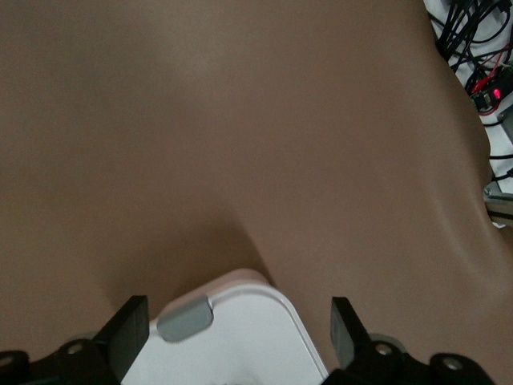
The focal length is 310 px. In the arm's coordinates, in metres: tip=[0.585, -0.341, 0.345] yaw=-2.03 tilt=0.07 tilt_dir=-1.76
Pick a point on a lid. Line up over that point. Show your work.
Lid: pixel (240, 337)
Going straight down, the gripper lands at: (238, 219)
Offset right in the picture ≈ -0.001 m
Offset up in the picture ≈ -0.119 m
Picture right, in the arm's axes = (cos(yaw), sin(yaw)) = (cos(-2.03), sin(-2.03)) = (-0.443, -0.896)
Picture up, in the arm's axes = (-sin(yaw), cos(yaw)) = (0.896, -0.443)
Move = offset right × picture right + offset up × picture up = -0.001 × (-0.443, -0.896) + (-0.119) × (0.896, -0.443) = (-0.106, 0.054) m
New position = tip + move = (0.585, -0.341) + (-0.106, 0.054) = (0.479, -0.287) m
Distance to move = √((-0.106)² + 0.054²) = 0.119 m
Already lined up (within 0.02 m)? 0.119 ≥ 0.02, so no
